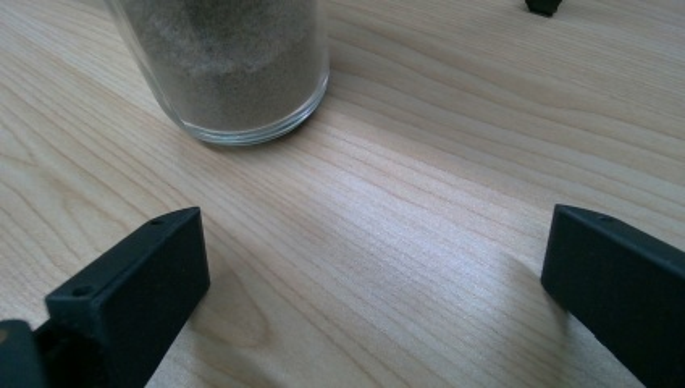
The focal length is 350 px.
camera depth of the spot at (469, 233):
13.7 centimetres.
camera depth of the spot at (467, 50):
19.9 centimetres.
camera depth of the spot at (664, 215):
14.1 centimetres.
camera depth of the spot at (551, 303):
12.2 centimetres.
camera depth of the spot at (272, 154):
15.8 centimetres.
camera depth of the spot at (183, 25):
10.9 centimetres.
